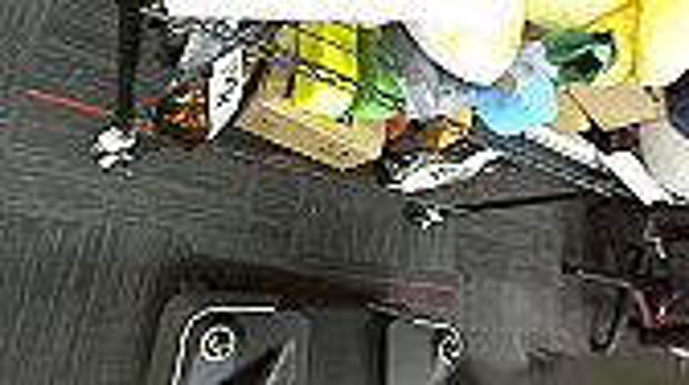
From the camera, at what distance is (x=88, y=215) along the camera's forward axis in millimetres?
752

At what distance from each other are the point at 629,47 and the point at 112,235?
910 mm

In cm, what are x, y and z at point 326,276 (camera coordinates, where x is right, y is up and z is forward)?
(-3.9, -21.0, 104.5)

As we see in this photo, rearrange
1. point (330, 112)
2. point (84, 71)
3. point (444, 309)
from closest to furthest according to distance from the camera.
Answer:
point (330, 112)
point (84, 71)
point (444, 309)

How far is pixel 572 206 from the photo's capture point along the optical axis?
71.59 inches

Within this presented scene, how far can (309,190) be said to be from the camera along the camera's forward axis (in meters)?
1.046

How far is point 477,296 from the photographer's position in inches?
54.16

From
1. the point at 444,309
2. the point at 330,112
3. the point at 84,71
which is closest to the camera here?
the point at 330,112

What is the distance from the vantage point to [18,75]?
0.715 m

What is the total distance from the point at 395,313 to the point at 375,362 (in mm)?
132

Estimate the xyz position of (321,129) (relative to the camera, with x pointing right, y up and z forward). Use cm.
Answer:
(-3.3, 13.8, 68.5)

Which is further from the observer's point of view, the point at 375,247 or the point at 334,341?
the point at 375,247

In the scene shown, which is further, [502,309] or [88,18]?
[502,309]

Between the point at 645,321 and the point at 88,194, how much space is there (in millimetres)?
2269

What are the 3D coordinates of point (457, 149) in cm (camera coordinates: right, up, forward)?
(23.8, 10.8, 74.3)

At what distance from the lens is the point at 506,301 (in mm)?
1461

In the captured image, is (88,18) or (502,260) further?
(502,260)

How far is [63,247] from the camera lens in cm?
72.3

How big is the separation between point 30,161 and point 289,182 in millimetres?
553

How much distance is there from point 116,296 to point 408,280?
82.0 centimetres

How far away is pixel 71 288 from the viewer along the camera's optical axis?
72.4cm

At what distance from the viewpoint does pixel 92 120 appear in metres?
0.776

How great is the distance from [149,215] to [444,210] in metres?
0.845
